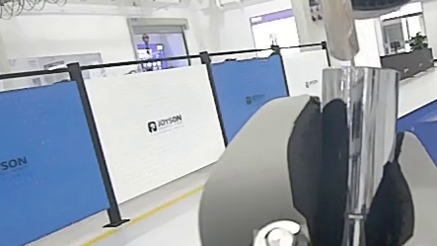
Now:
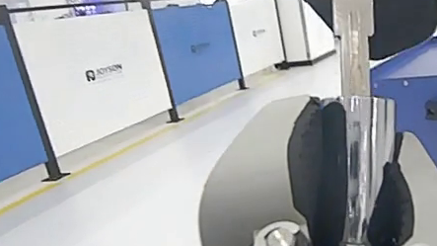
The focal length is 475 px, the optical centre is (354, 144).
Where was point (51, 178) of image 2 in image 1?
[113, 224]
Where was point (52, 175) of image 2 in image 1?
[114, 221]
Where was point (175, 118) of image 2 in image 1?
hidden
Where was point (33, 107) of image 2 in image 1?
[99, 156]
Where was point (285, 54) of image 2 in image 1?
hidden
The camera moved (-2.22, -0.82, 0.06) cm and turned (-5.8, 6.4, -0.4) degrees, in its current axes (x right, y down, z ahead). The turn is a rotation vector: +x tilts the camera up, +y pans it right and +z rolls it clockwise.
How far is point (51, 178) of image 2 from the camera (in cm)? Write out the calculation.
Match in image 1: (113, 224)
Lens distortion: too large to triangulate
Depth by eye ≈ 329.4 cm
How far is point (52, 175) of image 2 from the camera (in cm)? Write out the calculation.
Match in image 1: (114, 221)
Lens distortion: too large to triangulate
Depth by eye ≈ 328.8 cm
